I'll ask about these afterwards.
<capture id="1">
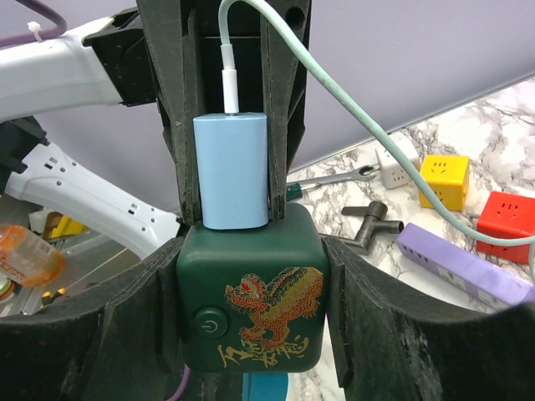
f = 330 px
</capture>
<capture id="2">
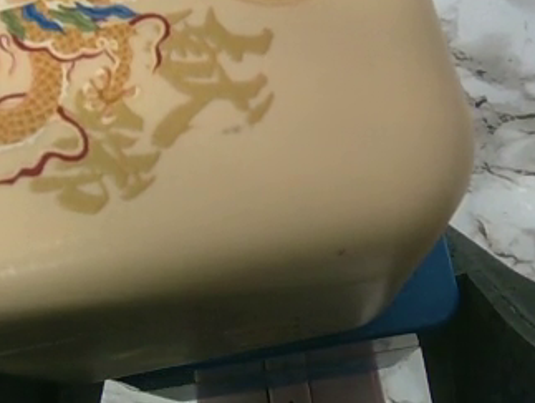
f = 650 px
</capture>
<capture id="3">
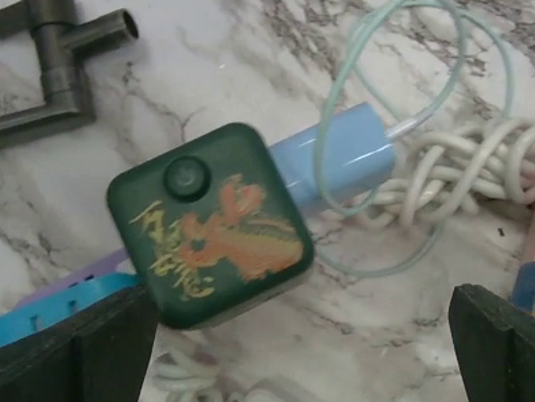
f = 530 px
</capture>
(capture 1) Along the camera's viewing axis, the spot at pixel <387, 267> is 46.0 centimeters out.
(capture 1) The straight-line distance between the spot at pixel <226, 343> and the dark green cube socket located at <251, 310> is 1.7 centimeters.
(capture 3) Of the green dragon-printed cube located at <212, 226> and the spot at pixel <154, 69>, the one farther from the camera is the spot at pixel <154, 69>.
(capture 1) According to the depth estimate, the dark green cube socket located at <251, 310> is 11.6 centimeters from the camera.
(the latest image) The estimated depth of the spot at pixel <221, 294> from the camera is 16.8 centimeters.
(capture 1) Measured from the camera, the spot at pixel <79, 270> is 74.5 centimeters away.
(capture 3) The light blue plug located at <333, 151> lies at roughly 18.9 centimeters from the camera.
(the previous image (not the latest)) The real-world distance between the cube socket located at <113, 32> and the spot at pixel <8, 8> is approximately 1.0 centimeters.
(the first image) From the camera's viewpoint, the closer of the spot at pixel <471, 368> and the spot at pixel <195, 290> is the spot at pixel <471, 368>.
